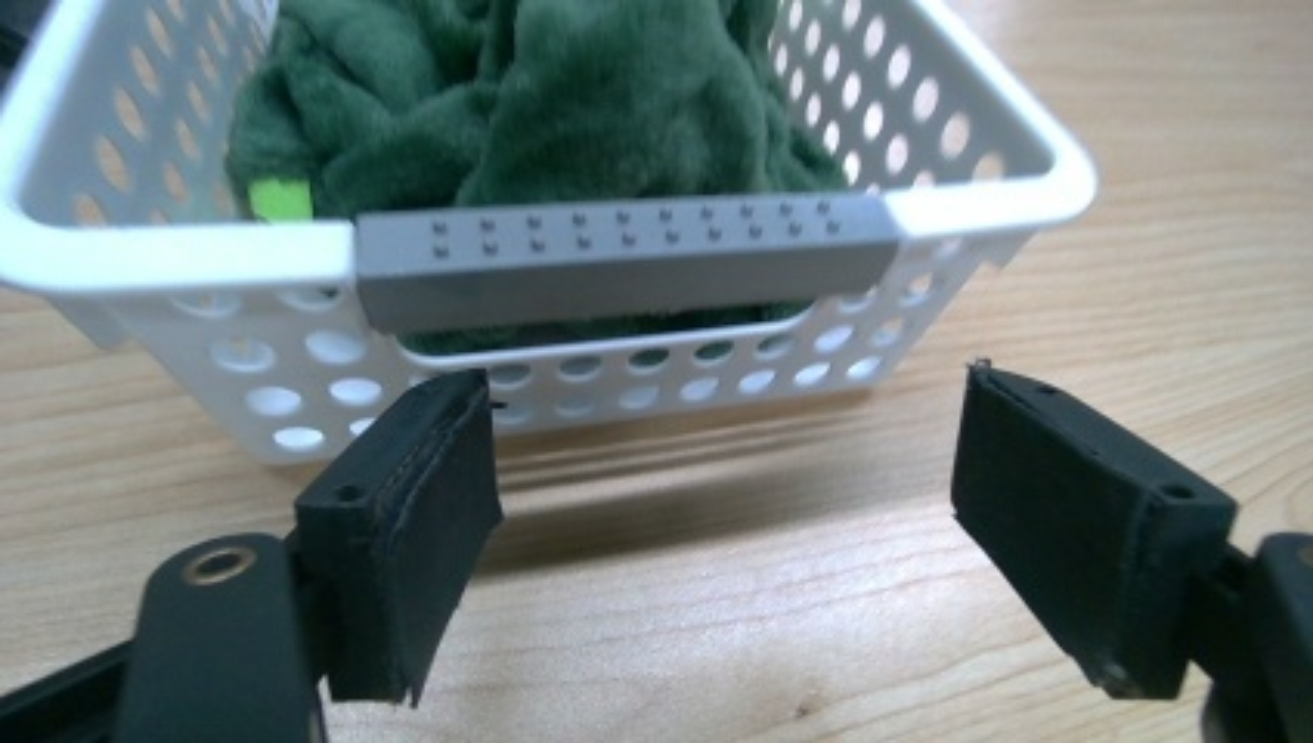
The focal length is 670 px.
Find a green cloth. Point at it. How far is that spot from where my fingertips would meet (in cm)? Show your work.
Where the fingertips would meet: pixel (714, 416), depth ≈ 11.4 cm
Green cloth: pixel (664, 128), depth ≈ 11.7 cm
Ahead = object depth - fingertip depth = 11.7 - 11.4 = 0.3 cm
Right of the fingertips ≈ -0.8 cm
Down from the fingertips ≈ -5.0 cm
Straight-line distance = sqrt(ahead^2 + right^2 + down^2) = sqrt(0.3^2 + (-0.8)^2 + (-5.0)^2) = 5.1 cm
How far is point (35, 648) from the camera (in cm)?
12.3
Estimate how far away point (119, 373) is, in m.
0.157
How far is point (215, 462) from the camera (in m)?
0.148
